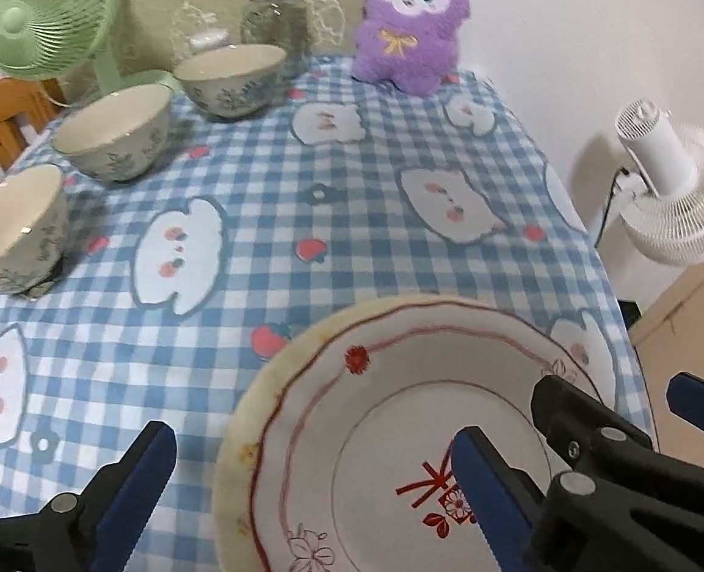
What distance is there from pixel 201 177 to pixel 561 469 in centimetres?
35.8

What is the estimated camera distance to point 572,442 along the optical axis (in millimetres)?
80

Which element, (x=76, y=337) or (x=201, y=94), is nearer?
(x=76, y=337)

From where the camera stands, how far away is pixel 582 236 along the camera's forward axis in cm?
30.6

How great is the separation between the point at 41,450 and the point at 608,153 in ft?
3.19

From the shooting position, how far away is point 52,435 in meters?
0.17

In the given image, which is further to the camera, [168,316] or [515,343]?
[168,316]

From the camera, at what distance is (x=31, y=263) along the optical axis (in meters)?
0.20

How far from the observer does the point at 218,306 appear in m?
0.24

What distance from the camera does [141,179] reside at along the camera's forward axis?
32.2 cm

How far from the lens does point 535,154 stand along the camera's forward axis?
1.204 feet

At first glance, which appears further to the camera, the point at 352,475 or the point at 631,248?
the point at 631,248

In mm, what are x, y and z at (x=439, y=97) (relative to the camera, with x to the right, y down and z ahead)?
(119, -246, 437)

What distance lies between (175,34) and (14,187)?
1.230ft

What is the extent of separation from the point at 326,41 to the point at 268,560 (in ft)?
2.01

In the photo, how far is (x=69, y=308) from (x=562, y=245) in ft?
1.35

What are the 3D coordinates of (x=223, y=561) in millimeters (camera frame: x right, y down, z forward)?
(-50, 112, 116)

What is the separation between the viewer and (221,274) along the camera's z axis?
256mm

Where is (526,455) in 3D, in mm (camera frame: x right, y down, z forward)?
(93, 84, 166)

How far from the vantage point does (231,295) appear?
0.804 ft

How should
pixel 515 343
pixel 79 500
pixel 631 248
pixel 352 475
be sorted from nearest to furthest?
pixel 79 500
pixel 352 475
pixel 515 343
pixel 631 248

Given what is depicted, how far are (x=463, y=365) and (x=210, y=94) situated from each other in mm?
337

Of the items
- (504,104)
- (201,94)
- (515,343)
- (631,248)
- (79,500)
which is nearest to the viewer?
(79,500)
